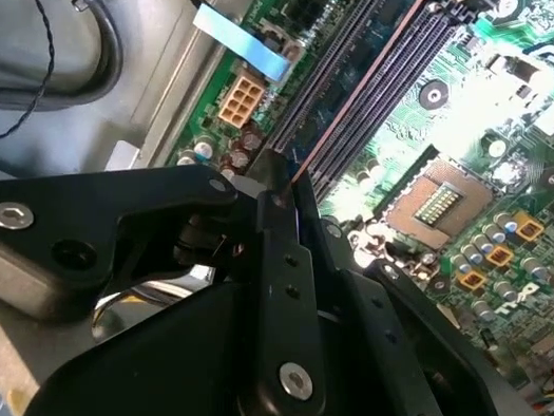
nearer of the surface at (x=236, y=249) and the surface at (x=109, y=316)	the surface at (x=236, y=249)
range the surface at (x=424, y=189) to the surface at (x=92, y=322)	15.8 cm
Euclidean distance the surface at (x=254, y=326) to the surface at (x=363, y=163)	12.6 cm
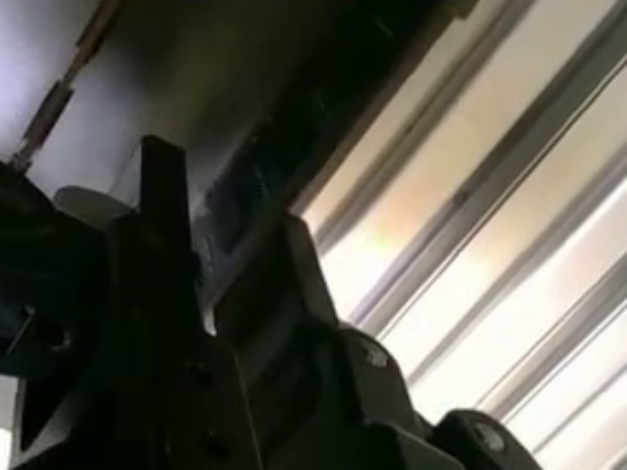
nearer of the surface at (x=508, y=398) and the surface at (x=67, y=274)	the surface at (x=67, y=274)
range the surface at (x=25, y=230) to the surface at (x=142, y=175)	2.9 cm
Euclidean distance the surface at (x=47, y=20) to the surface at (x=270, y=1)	3.7 cm
